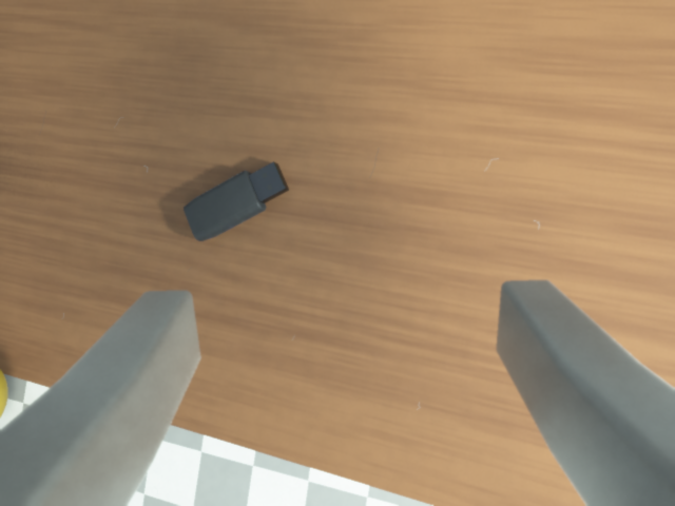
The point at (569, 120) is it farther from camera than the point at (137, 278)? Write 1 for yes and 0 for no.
0
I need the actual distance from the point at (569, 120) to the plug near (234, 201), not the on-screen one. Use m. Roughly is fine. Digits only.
0.12
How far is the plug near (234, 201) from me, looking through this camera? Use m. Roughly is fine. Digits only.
0.21
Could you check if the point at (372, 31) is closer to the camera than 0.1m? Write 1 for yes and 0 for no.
0
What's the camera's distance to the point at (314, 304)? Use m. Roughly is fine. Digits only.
0.20
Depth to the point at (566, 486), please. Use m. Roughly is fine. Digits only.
0.18
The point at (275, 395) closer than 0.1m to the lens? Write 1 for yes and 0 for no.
0
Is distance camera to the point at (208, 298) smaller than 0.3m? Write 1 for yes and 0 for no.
1
